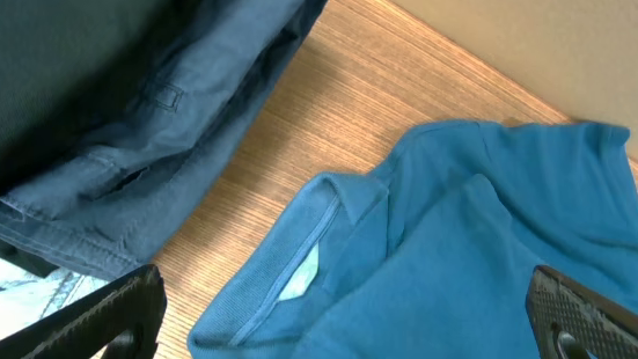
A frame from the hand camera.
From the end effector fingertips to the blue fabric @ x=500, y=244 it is 29.5 cm.
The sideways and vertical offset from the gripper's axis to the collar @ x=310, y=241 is 2.9 cm left and 12.1 cm down.
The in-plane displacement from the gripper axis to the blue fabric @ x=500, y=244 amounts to 14.2 cm right and 15.9 cm down.
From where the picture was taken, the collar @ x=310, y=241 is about 29.5 cm away.
